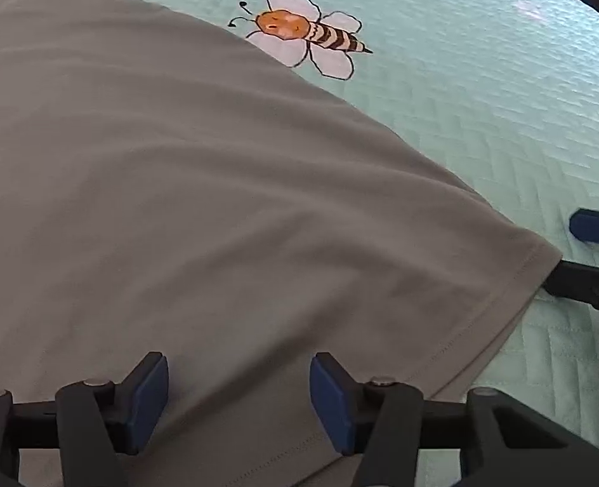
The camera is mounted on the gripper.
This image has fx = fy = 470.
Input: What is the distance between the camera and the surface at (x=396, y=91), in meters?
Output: Roughly 0.30 meters.
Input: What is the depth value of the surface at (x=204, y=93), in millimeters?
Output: Roughly 249 millimeters.
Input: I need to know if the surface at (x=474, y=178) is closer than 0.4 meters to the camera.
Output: Yep.
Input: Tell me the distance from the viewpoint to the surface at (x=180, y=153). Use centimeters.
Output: Roughly 22 centimeters.
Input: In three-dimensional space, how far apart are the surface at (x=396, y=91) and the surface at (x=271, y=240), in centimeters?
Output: Roughly 16 centimeters.
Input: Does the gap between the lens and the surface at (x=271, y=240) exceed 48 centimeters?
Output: Nope.
